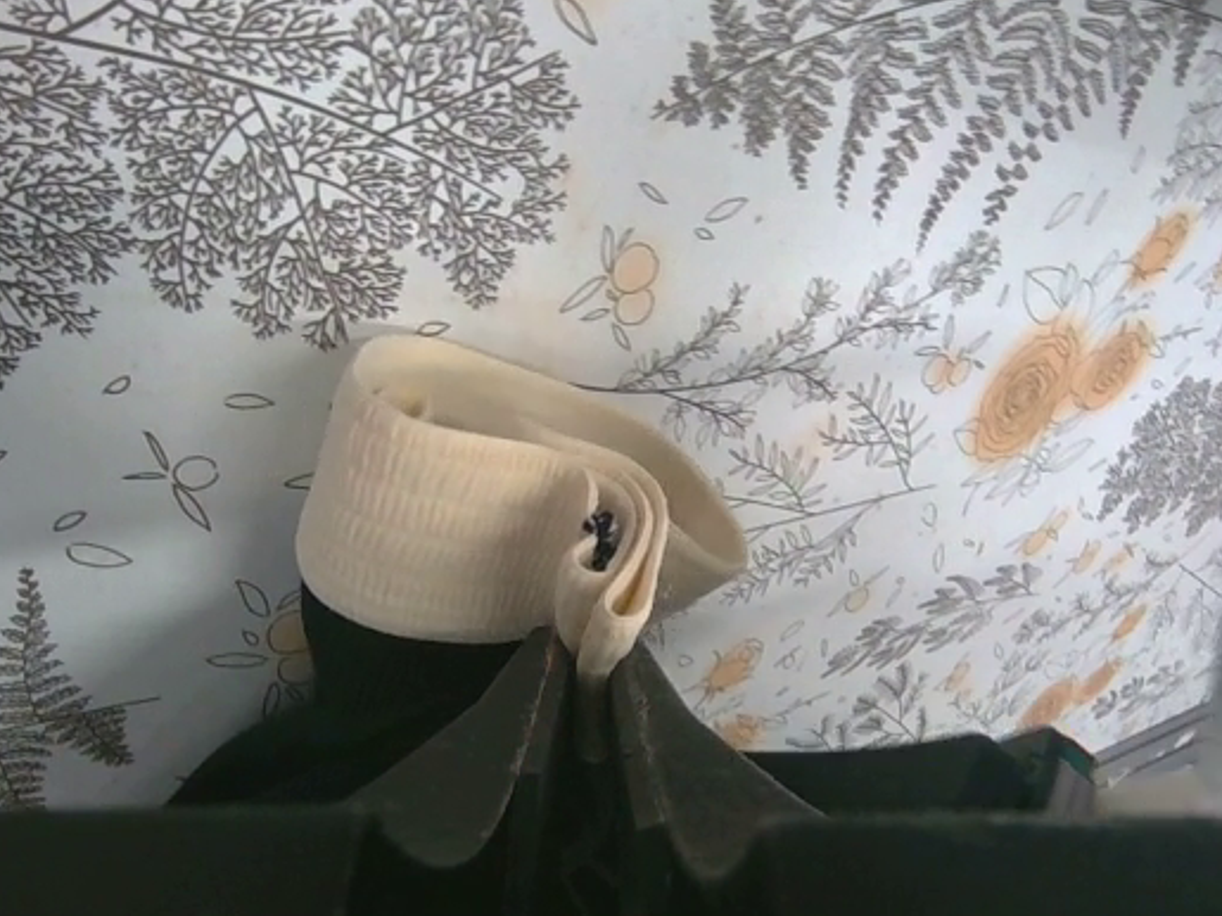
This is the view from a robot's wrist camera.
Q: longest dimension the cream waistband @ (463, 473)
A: It's 6.9 cm long.
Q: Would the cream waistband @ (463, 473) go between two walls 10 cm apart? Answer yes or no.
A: Yes.
